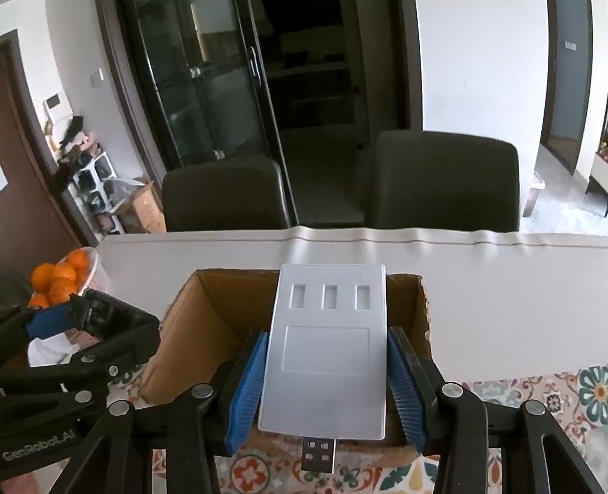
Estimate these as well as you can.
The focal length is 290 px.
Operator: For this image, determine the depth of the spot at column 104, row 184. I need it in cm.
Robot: About 158.4cm.
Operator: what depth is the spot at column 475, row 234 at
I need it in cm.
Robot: About 47.7cm.
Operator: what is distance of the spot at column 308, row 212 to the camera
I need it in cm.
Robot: About 191.0cm.
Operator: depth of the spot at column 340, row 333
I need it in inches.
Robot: About 4.4in.
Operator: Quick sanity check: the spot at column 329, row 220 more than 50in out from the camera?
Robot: Yes.
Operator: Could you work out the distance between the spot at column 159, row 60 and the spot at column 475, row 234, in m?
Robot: About 1.712m.
